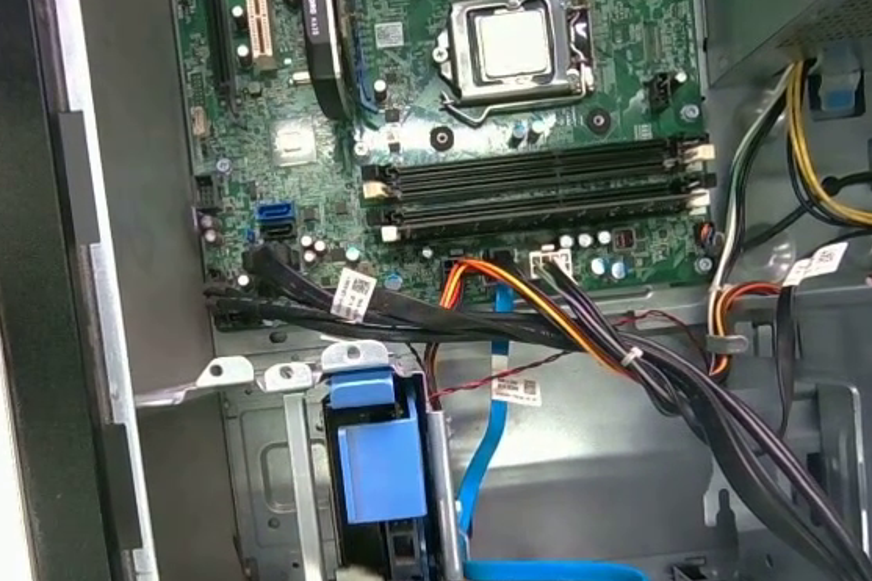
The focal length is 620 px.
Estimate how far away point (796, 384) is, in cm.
25.5
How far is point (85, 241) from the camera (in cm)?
15.0
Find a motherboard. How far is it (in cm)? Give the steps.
Pixel: (385, 132)
Endpoints: (190, 144), (709, 144)
Size in the image = 709 - 190 = 519 px
True size: about 24.3 cm
Depth = focal length * true size / size in the image = 620 * 24.3 / 519 = 29.0 cm
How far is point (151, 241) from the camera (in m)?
0.237
